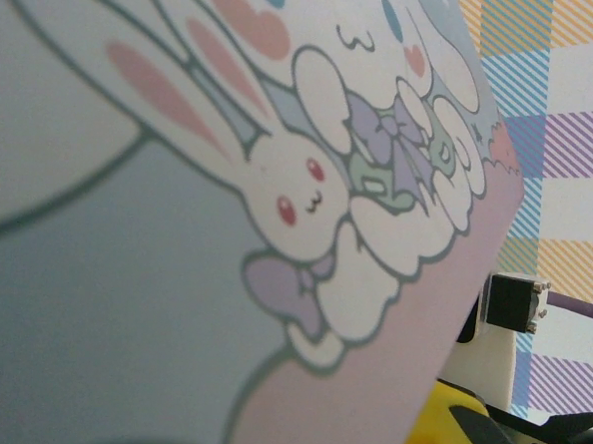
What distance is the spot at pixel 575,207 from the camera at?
Approx. 53.8 centimetres.
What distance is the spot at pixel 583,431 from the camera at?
Approx. 20.6 centimetres.
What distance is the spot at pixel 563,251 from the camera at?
Approx. 55.3 centimetres.
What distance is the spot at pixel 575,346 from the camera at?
Approx. 56.1 centimetres.
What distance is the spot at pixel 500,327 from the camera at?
Approx. 17.7 centimetres.
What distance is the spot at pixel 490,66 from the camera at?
Approx. 56.5 centimetres.
